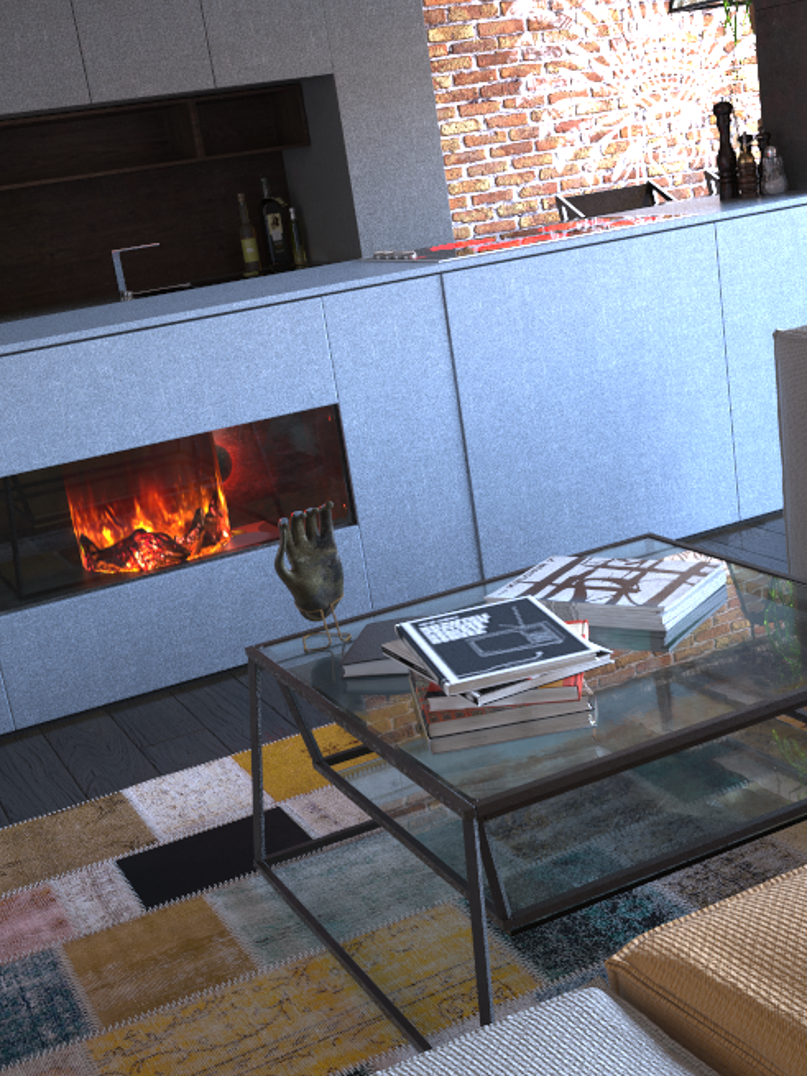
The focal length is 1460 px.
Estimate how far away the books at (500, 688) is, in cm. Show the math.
Edges: (382, 651), (609, 661)
Real size ≈ 29.5 cm
Apparent size = √((609 − 382)² + (661 − 651)²) = 227 px
Distance = focal length × real size ÷ apparent size = 1460 × 29.5 ÷ 227 = 189.7 cm
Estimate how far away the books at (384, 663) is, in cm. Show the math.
Edges: (344, 676), (426, 670)
Real size ≈ 12.2 cm
Apparent size = √((426 − 344)² + (676 − 670)²) = 82 px
Distance = focal length × real size ÷ apparent size = 1460 × 12.2 ÷ 82 = 217.2 cm
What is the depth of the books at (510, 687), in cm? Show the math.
Edges: (427, 696), (588, 634)
Real size ≈ 22.4 cm
Apparent size = √((588 − 427)² + (696 − 634)²) = 173 px
Distance = focal length × real size ÷ apparent size = 1460 × 22.4 ÷ 173 = 189.0 cm
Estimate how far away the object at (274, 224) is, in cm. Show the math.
Edges: (264, 176), (280, 272)
Real size ≈ 41.1 cm
Apparent size = √((280 − 264)² + (272 − 176)²) = 97 px
Distance = focal length × real size ÷ apparent size = 1460 × 41.1 ÷ 97 = 618.6 cm
